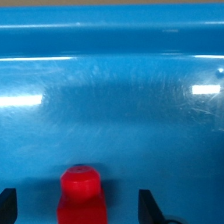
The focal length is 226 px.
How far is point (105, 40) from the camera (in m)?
0.144
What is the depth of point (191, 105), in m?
0.164
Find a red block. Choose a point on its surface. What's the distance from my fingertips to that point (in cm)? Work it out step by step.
Where the fingertips would meet: pixel (77, 204), depth ≈ 16.4 cm
Red block: pixel (82, 209), depth ≈ 14.0 cm
Ahead = object depth − fingertip depth = 14.0 − 16.4 = -2.4 cm
Right of the fingertips ≈ 0.5 cm
Down from the fingertips ≈ -0.6 cm
Distance = √(ahead² + right² + down²) = √((-2.4)² + 0.5² + (-0.6)²) = 2.5 cm
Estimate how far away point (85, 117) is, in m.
0.165
